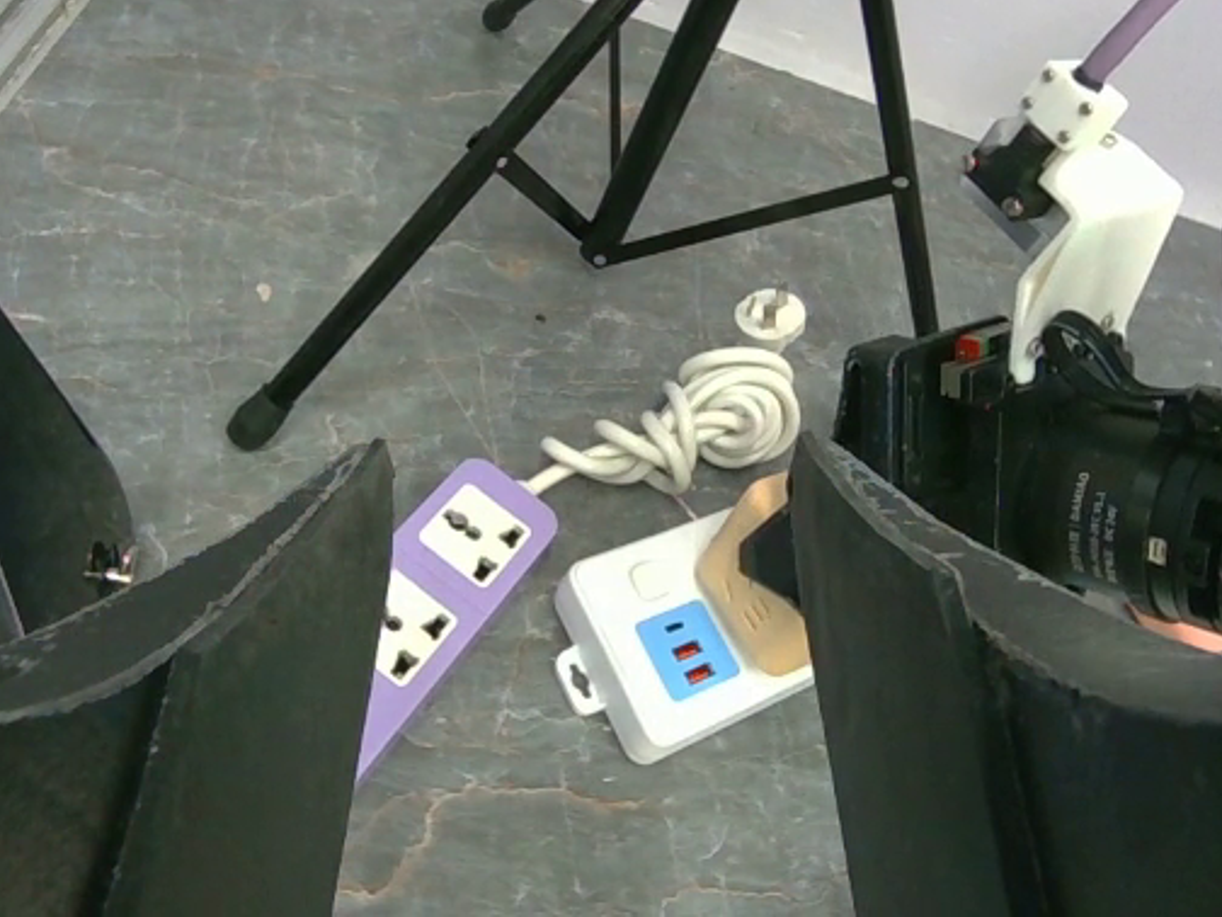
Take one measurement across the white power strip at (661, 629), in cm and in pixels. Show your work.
Real size ≈ 7.8 cm
Opposite edges: (621, 549), (712, 731)
Apparent size = √((712 - 621)² + (731 - 549)²) = 203 px
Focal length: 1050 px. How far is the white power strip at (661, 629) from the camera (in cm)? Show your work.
Distance = focal length · real size / apparent size = 1050 · 7.8 / 203 = 40.3 cm
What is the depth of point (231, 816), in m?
0.08
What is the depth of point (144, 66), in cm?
55.2
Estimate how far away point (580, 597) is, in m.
0.41
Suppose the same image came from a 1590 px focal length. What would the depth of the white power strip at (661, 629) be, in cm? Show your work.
Distance = focal length · real size / apparent size = 1590 · 7.8 / 203 = 61.1 cm
